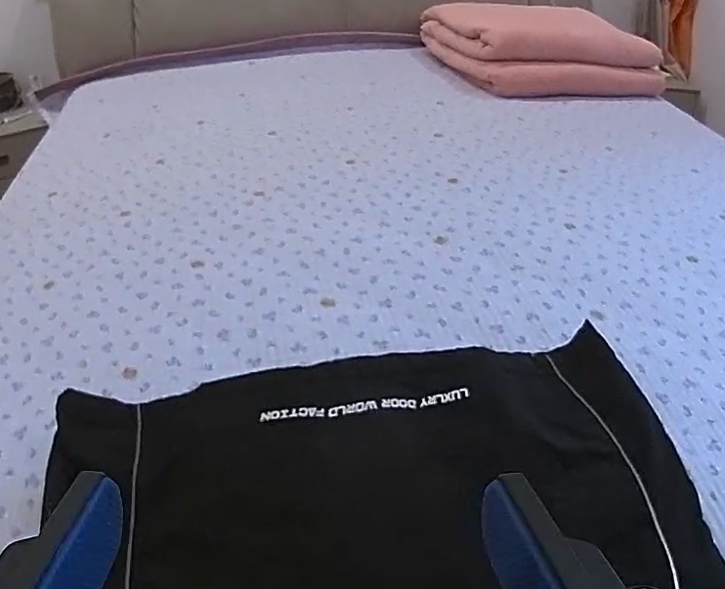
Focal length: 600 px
From where this photo was taken, how far away is the surface at x=0, y=130 (centimetres)? Leave out the unit.
175.1

Please identify which of the surface at x=27, y=261 and the surface at x=666, y=352 is nearest the camera.
surface at x=666, y=352

Does the surface at x=405, y=227 sit beyond the 170 cm mark from the camera?
no

Estimate the depth separation of the surface at x=314, y=189 relative to the surface at x=225, y=282. In centimetres, please. Leave out the unit.
23.6

What distance separates the surface at x=471, y=443 from the camera (centimetres)? Leave out the unit.
45.5

